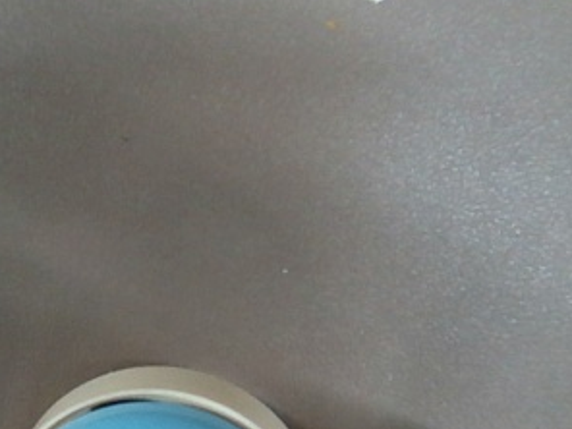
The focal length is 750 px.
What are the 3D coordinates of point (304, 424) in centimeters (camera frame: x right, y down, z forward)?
(0.4, 4.3, 15.0)

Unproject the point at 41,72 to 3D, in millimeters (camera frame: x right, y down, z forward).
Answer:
(-47, -27, 140)

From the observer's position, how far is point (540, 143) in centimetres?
14.6

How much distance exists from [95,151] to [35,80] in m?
0.018

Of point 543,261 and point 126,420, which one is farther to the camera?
point 543,261

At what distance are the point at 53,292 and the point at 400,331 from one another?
0.069 m

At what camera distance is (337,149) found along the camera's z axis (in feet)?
0.474

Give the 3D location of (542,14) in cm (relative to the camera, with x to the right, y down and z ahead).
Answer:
(4.6, -3.6, 14.4)

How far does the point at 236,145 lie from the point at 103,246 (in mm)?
33

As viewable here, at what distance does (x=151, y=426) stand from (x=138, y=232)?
38 mm

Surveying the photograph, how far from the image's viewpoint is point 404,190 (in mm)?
146

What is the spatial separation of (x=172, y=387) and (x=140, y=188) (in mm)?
39

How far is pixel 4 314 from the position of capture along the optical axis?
0.145 metres

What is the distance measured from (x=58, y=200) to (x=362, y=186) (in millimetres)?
59

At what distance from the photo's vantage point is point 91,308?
14.5 cm

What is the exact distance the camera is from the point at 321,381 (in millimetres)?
149

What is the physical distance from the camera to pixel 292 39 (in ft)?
0.466

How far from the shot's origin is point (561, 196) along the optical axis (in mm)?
147

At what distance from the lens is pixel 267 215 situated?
145 millimetres
